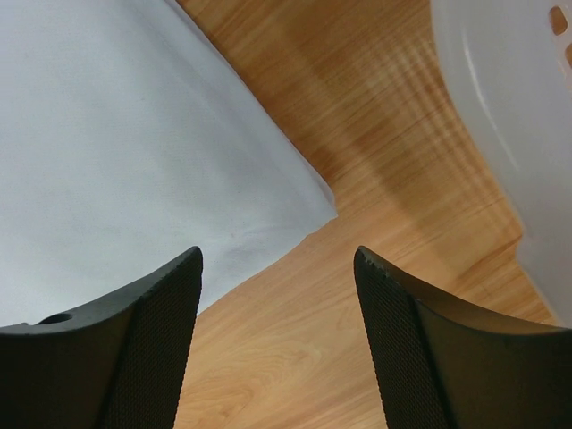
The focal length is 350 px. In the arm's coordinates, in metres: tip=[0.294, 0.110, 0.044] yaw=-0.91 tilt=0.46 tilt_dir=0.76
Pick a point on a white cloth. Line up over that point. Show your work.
White cloth: pixel (141, 155)
Going straight down, the gripper lands at: (283, 229)
Gap right in the picture: about -0.066 m
Gap up in the picture: about 0.039 m
Picture right, in the arm's axes = (cos(yaw), sin(yaw)) = (cos(-0.91), sin(-0.91)) = (0.614, -0.790)
Picture up, in the arm's axes = (-sin(yaw), cos(yaw)) = (0.790, 0.614)
Move = gap right * picture right + gap up * picture up = -0.066 * (0.614, -0.790) + 0.039 * (0.790, 0.614) = (-0.010, 0.076) m
New position = tip + move = (0.294, 0.110) + (-0.010, 0.076) = (0.284, 0.186) m
Length of the move = sqrt((-0.010)^2 + 0.076^2) = 0.077 m
Lined up to begin with (within 0.02 m)? 0.077 >= 0.02, so no
